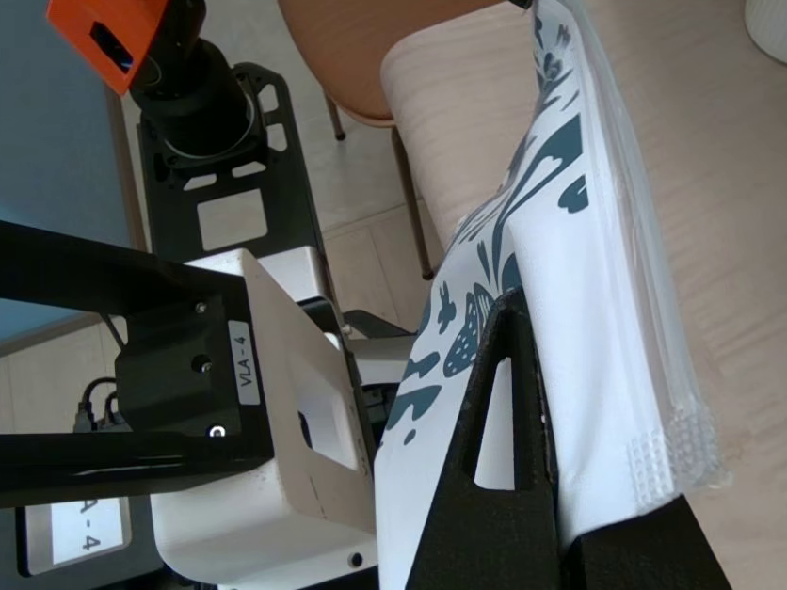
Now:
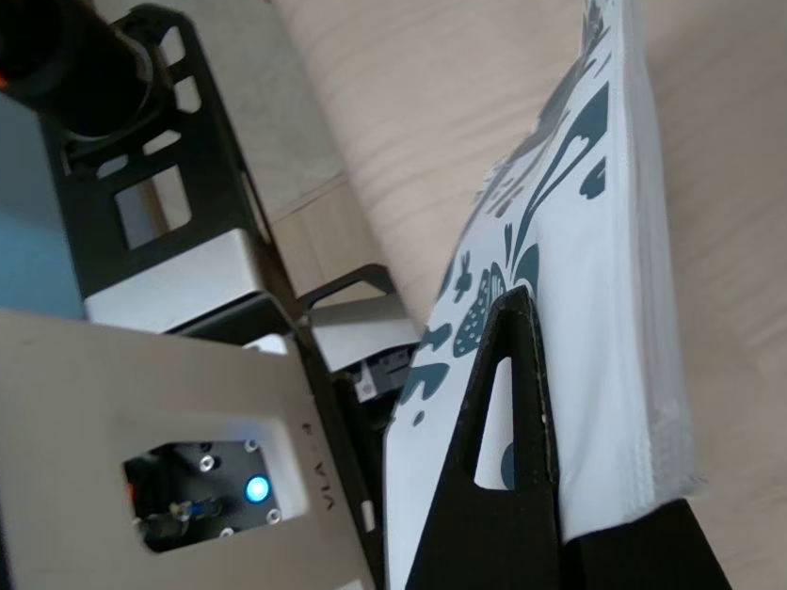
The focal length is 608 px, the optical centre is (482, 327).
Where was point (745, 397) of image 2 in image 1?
[713, 388]
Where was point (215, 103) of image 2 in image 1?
[296, 146]
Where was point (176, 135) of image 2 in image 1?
[261, 166]
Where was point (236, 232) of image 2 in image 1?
[307, 249]
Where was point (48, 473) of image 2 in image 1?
[272, 361]
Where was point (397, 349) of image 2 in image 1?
[374, 387]
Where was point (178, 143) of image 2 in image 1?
[263, 172]
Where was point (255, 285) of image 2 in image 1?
[319, 292]
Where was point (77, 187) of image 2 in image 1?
[167, 193]
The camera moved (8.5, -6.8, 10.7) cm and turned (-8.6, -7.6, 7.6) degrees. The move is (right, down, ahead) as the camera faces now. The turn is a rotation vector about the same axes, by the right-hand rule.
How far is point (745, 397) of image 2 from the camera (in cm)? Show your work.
Match in image 1: (713, 388)
Lens distortion: small
With the camera's turn undone = (713, 388) rotated by (8.6, 7.6, -7.6) degrees = (811, 259)
Disparity in y = 259 - 397 = -138 px
Pixels from centre = 259 - 327 = -68 px
Depth = (focal length × move down - pixels from centre × move ahead) / disparity = (608 × (-6.8) - (-68) × 10.7) / (-138) = (-4134.4 - (-727.6)) / (-138) = -3406.8 / (-138) = 24.7 cm
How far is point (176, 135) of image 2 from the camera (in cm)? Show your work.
Match in image 1: (261, 166)
Lens distortion: small
With the camera's turn undone = (261, 166) rotated by (8.6, 7.6, -7.6) degrees = (315, 99)
Disparity in x = 315 - 176 = 139 px
Pixels from centre = 315 - 482 = -167 px
Depth = (focal length × move right - pixels from centre × move ahead) / disparity = (608 × 8.5 - (-167) × 10.7) / 139 = (5168 - (-1786.9)) / 139 = 6954.9 / 139 = 50.0 cm
